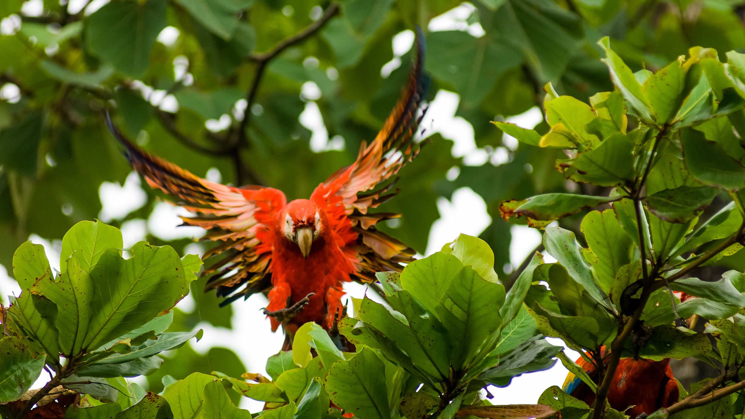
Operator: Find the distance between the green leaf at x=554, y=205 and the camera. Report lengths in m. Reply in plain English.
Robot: I'd estimate 1.64 m.
